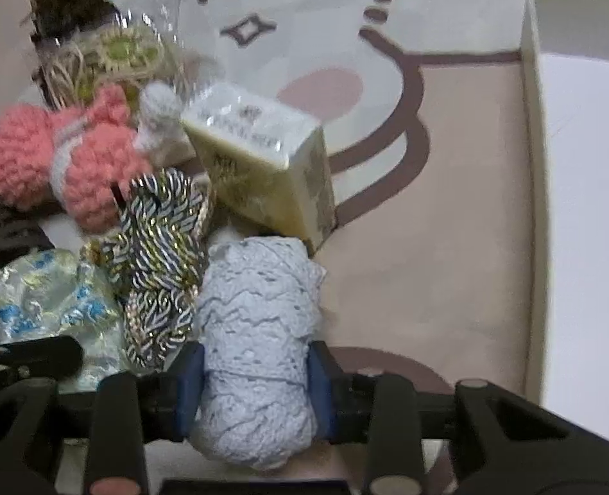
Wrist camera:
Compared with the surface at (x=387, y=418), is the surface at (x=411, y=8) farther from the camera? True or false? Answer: True
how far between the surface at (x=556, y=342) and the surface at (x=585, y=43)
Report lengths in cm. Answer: Approx. 16.7 cm
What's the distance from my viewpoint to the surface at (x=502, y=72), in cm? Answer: Approx. 24.4 cm
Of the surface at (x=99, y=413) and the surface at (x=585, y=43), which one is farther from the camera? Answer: The surface at (x=585, y=43)
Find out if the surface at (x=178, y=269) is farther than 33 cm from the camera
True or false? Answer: False
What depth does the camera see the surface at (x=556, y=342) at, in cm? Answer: Approx. 18.8 cm
